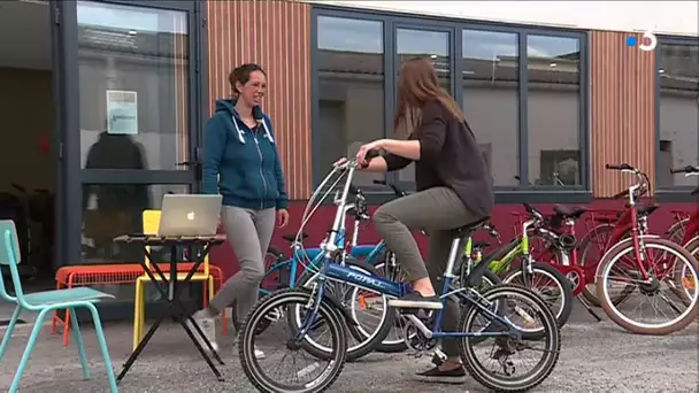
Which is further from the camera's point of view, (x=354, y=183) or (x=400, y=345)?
(x=354, y=183)

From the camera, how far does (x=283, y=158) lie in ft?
20.5

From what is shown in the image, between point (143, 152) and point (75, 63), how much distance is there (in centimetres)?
81

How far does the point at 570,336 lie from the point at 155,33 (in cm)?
384

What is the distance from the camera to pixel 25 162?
10.7m

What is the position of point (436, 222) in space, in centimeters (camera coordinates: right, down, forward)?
(43, 13, 374)

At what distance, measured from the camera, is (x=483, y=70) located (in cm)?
709

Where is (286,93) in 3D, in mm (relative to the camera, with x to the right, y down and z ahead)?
(-525, -862, 6270)

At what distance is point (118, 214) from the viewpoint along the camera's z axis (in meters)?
5.66

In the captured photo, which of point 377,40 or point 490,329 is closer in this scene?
point 490,329

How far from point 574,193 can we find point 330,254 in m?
4.27

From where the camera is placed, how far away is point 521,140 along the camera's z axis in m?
7.23

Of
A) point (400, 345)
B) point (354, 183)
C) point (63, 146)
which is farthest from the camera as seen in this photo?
point (354, 183)

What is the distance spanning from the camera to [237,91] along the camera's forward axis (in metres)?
4.54

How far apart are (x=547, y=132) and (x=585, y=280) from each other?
7.38 feet

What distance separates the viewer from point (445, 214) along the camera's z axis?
3.73 meters

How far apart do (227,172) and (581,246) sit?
9.55ft

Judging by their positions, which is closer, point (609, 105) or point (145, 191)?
point (145, 191)

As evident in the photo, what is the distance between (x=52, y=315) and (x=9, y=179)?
5813mm

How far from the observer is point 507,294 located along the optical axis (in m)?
3.83

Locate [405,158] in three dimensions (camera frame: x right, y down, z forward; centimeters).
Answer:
(28, -20, 379)

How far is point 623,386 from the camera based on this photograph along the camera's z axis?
13.1 ft

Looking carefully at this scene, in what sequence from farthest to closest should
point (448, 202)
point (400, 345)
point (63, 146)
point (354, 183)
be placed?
point (354, 183) > point (63, 146) > point (400, 345) > point (448, 202)
